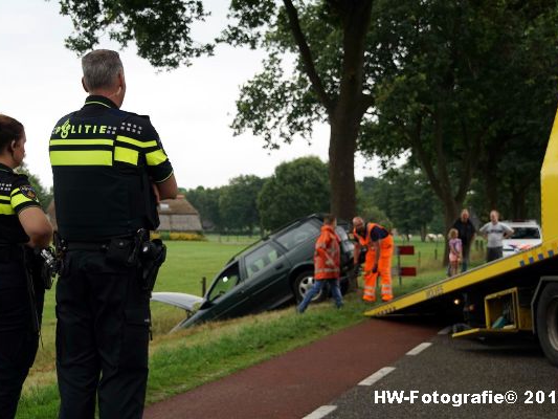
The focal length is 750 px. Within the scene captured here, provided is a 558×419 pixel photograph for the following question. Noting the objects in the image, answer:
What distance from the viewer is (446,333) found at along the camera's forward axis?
1028 cm

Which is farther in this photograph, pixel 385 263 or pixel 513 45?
pixel 513 45

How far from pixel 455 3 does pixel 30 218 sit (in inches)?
895

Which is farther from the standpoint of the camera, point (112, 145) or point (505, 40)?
point (505, 40)

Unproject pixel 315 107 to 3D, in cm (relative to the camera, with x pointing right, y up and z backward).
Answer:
(121, 338, -2479)

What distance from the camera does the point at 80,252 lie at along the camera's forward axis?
3.51 meters

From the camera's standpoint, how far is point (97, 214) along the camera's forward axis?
3.50m

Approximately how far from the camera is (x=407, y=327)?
11.1 metres

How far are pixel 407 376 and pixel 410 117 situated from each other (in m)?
20.3

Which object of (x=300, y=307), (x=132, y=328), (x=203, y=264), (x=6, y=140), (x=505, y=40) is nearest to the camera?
(x=132, y=328)

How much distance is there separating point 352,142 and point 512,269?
8.35 meters

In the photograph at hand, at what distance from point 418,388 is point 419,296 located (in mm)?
3890

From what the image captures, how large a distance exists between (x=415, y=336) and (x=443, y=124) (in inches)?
798

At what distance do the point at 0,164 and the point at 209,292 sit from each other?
1063cm

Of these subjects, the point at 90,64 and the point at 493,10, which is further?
the point at 493,10

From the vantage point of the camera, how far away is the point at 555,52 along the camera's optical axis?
26487 millimetres

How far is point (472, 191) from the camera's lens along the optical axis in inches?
2353

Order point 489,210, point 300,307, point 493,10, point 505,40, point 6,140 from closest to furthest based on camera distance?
1. point 6,140
2. point 300,307
3. point 493,10
4. point 505,40
5. point 489,210

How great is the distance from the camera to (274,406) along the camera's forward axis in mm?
6028

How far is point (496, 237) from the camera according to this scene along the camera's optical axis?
1820 centimetres

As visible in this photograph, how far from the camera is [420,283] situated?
19003 mm

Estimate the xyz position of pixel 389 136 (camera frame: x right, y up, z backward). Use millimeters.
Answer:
(4217, 2766, -28531)

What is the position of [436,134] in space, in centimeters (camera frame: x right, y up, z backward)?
(591, 282, -2828)
